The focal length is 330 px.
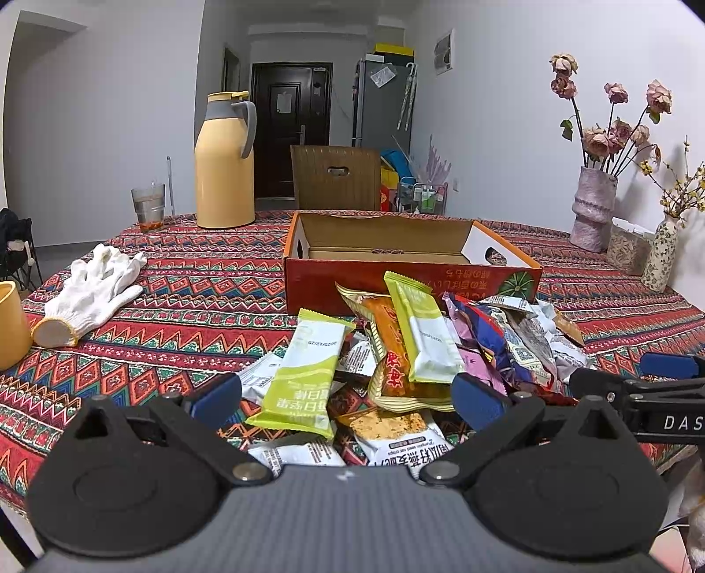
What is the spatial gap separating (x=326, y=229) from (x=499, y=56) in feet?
5.26

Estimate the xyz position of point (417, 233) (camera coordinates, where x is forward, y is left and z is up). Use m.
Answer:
(0.572, -0.124, 0.108)

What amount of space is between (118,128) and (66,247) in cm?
143.7

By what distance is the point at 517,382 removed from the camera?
23.3cm

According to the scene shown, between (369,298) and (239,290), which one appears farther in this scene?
(239,290)

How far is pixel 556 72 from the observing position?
0.57 metres

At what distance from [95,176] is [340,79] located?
11.616ft

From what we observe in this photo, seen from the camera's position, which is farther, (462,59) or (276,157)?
(276,157)

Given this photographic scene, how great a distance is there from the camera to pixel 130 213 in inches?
100.63

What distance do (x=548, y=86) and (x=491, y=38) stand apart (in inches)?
25.79

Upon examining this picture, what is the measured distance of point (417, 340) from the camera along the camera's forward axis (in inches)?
9.30

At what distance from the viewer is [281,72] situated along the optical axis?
3970mm

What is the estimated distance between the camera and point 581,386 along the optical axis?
0.15 m

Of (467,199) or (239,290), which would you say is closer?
(239,290)

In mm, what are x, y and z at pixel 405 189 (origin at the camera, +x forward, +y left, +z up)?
(2296, -425, 768)

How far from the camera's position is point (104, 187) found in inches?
93.95

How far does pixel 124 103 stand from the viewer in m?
2.07

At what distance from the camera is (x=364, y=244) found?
0.57 metres

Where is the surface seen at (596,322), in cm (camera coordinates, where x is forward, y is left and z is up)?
(38.9, -37.3, -4.2)

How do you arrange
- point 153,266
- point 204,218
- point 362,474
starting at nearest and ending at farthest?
point 362,474 < point 153,266 < point 204,218

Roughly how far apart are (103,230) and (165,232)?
281.8cm

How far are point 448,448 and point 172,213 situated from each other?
3.07m

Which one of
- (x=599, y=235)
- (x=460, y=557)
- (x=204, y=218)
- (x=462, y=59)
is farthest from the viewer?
(x=462, y=59)
